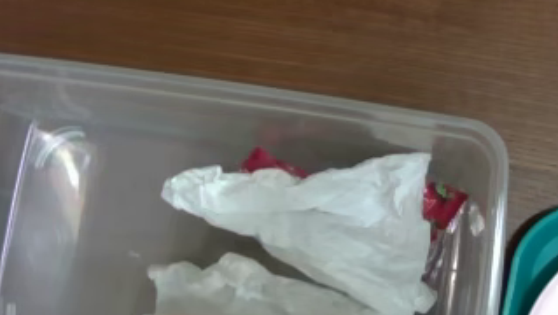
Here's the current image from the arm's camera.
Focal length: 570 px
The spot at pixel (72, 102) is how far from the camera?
Close to 36.1 centimetres.
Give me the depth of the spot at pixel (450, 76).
36.4 centimetres or so.
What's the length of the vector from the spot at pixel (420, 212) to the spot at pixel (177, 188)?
I'd say 14.3 centimetres.
